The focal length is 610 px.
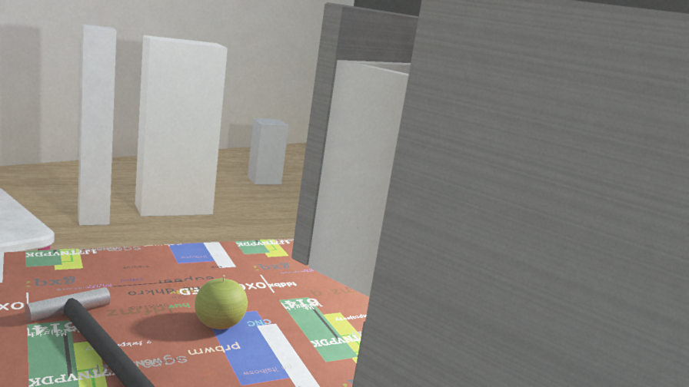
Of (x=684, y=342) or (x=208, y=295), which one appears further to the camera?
(x=208, y=295)

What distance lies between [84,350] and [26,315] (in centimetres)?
11.7

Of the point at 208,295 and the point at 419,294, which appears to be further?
the point at 208,295

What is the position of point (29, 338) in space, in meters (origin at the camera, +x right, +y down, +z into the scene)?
(-0.419, 0.193, 0.810)

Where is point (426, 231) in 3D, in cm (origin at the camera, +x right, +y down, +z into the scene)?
(3.7, 1.7, 27.8)

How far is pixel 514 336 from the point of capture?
0.848ft

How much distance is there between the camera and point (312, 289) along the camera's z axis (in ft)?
3.515

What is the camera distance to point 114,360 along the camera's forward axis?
0.755m

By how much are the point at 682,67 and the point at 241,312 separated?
76.1 centimetres

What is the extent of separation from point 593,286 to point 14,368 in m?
0.737

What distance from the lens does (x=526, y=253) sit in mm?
250

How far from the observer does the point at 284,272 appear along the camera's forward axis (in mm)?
1120

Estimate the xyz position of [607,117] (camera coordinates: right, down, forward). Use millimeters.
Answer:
(96, -28, 223)

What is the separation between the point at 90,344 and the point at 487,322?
68.2 cm

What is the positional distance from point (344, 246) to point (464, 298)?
0.278 ft

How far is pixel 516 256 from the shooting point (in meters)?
0.253

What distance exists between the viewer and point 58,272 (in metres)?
0.995

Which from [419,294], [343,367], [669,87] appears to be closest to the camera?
[669,87]

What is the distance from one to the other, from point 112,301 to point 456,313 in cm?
78.0

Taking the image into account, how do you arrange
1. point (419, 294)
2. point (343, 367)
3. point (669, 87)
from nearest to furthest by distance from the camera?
1. point (669, 87)
2. point (419, 294)
3. point (343, 367)

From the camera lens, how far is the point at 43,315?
2.774ft

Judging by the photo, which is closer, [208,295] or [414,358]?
[414,358]

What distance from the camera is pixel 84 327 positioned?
81.6 cm
